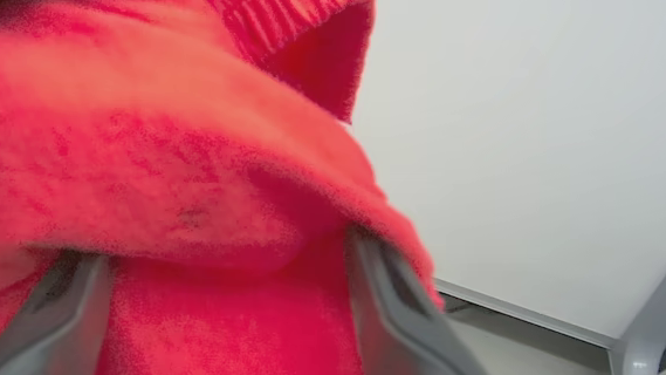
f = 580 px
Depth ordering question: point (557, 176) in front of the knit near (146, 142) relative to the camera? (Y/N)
N
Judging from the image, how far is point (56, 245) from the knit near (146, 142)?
roughly 0.9 inches
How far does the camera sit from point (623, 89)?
roughly 24.1 inches
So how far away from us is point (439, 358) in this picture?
roughly 3.1 inches
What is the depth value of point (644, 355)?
roughly 29.5 inches
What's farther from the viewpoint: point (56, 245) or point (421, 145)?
point (421, 145)
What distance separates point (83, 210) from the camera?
roughly 3.2 inches
